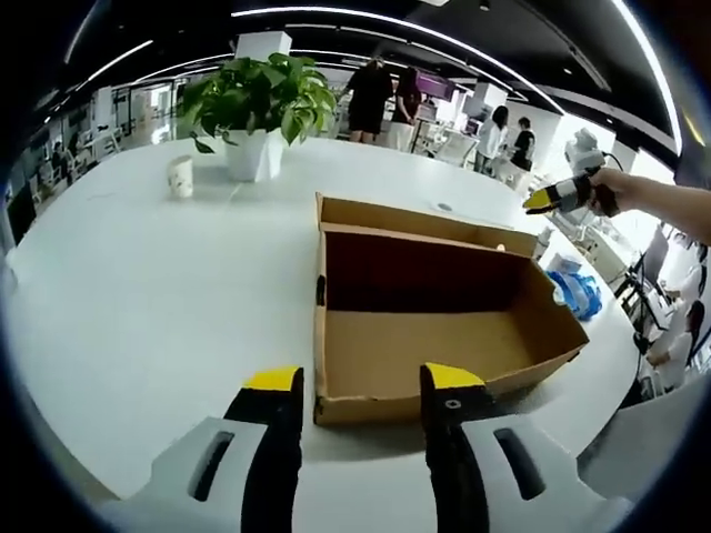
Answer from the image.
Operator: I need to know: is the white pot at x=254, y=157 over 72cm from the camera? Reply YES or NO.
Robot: NO
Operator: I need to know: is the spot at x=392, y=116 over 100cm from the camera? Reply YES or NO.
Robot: YES
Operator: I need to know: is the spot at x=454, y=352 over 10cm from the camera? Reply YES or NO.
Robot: YES
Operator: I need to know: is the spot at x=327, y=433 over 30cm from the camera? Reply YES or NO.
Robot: NO
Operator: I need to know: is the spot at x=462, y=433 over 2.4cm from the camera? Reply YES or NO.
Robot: YES
